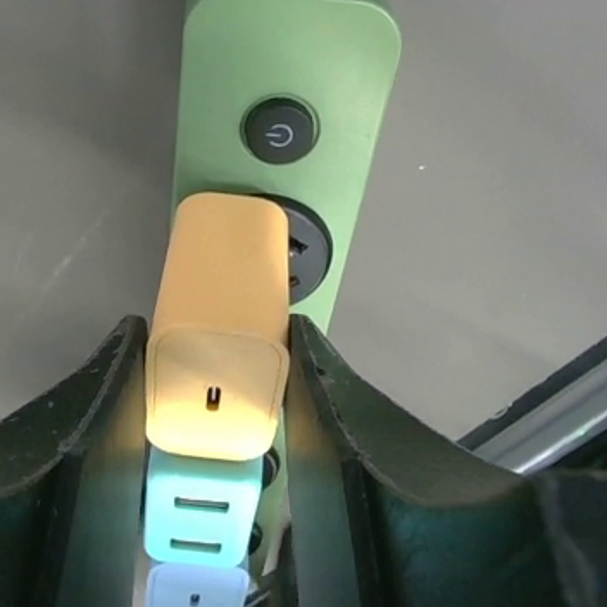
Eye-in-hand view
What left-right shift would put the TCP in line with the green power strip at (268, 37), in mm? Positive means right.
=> 11
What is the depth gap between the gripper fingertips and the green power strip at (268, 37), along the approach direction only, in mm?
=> 45
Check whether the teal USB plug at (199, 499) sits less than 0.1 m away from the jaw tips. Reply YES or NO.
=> YES
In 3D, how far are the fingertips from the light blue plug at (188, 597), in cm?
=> 8.9
